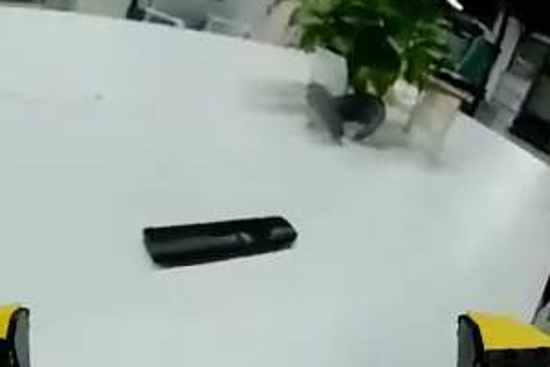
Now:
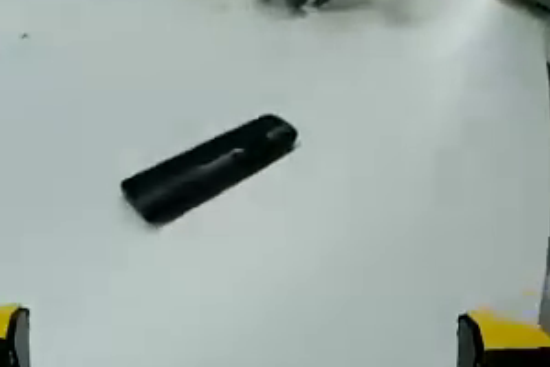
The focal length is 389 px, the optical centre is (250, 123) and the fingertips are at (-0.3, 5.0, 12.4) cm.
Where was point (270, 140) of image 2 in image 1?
[273, 235]
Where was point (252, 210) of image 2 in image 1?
[241, 282]
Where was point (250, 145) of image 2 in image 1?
[255, 234]
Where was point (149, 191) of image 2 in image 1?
[163, 243]
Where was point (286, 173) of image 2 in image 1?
[280, 263]
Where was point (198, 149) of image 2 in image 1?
[212, 224]
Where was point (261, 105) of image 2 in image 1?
[275, 207]
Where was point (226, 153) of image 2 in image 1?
[234, 234]
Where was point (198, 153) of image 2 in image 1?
[211, 227]
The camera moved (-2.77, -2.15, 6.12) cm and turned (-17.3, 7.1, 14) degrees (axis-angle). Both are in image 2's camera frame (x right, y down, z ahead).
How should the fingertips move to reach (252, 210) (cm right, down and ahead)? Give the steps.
Match in image 1: (241, 282)
Lens distortion: too large to triangulate
Depth: about 27.1 cm
Right of the camera = (x - centre x) * depth / focal length = (252 - 250) * 27.1 / 389 = 0.1 cm
Down from the camera = (y - centre y) * depth / focal length = (210 - 123) * 27.1 / 389 = 6.1 cm
From the fingertips = (right, down, depth) - fingertips = (0.1, 6.1, 27.1) - (-0.3, 5.0, 12.4) = (0.4, 1.1, 14.7) cm
If I closed now, would that point be between the fingertips? no
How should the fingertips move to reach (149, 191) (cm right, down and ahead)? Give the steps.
Match in image 1: (163, 243)
Lens distortion: too large to triangulate
Depth: about 25.1 cm
Right of the camera: about -6.7 cm
Down from the camera: about 4.6 cm
From the fingertips = (right, down, depth) - fingertips = (-6.7, 4.6, 25.1) - (-0.3, 5.0, 12.4) = (-6.4, -0.4, 12.7) cm
If I closed now, would that point be between the fingertips? no
